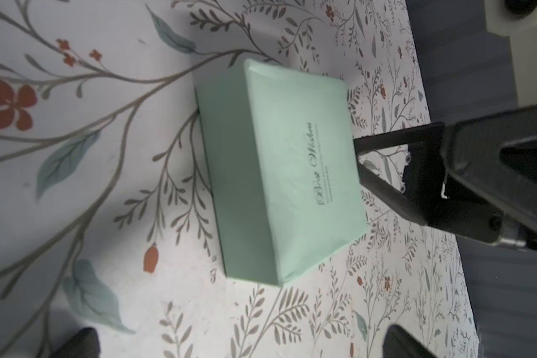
Lining up with the mint-green jewelry box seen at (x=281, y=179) — what's the left/right and up/down move for the gripper? Answer: Getting the TCP in line with the mint-green jewelry box takes 19 mm to the right and 31 mm up.
If the gripper moves 65 mm in the direction it points, is it still short of the mint-green jewelry box, or not? Answer: no
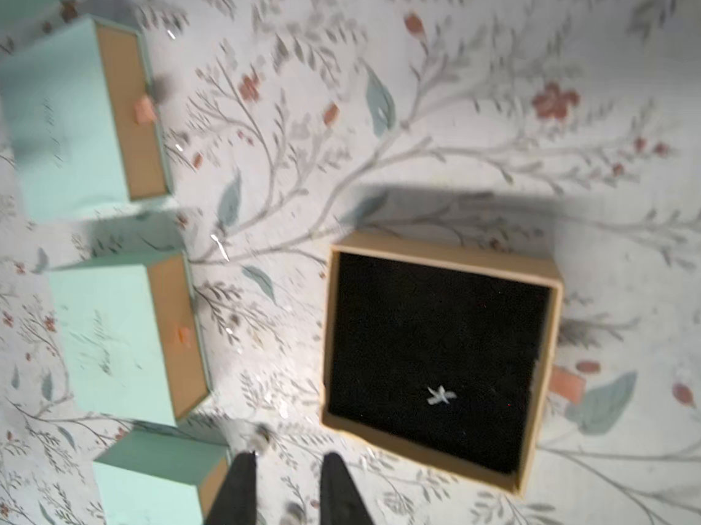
Lining up with the tray seen at (x=441, y=249) — what's the left/right and up/down move for the gripper? Answer: Getting the TCP in line with the tray seen at (x=441, y=249) takes 65 mm to the right and 4 mm up.
If the gripper moves 60 mm in the direction it points, is it still short of the earrings seen at (x=290, y=517), or not? Answer: yes
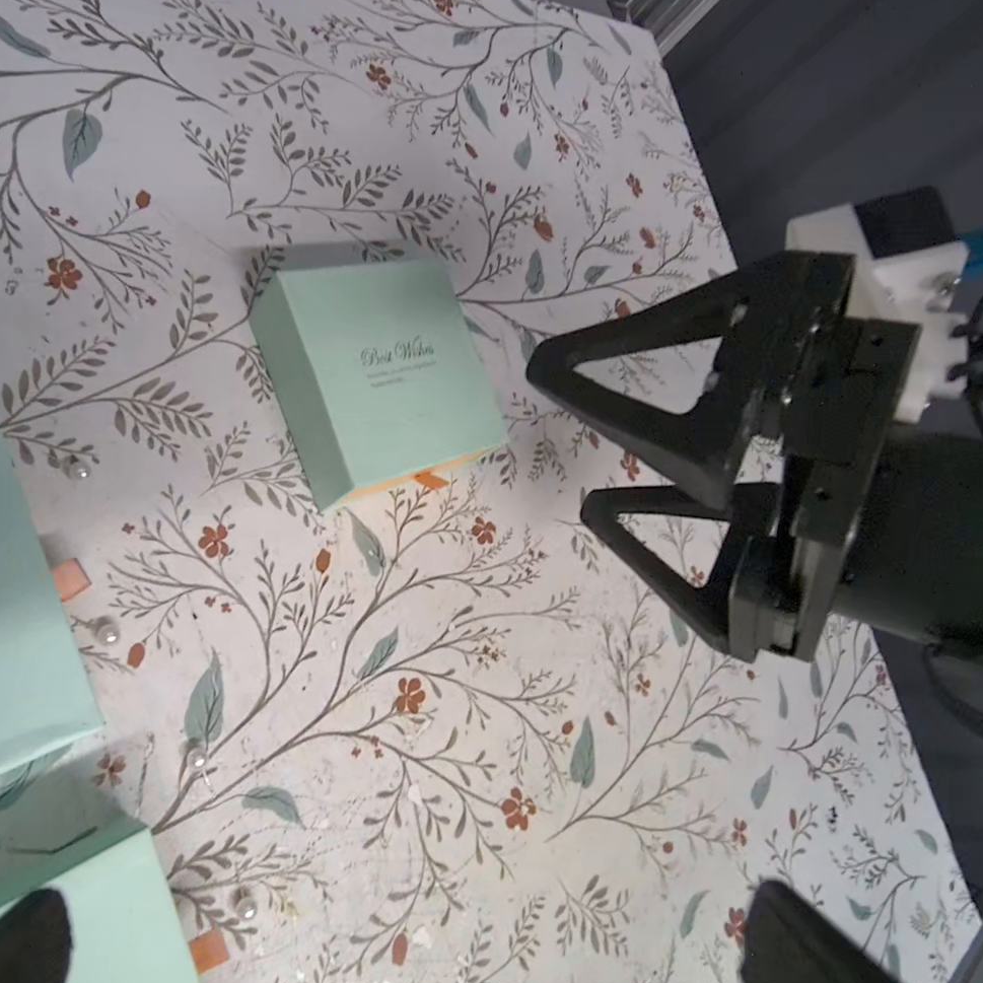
If the gripper moves 240 mm in the direction it points, is it still short of the earrings seen at (x=108, y=629), or not? Answer: no
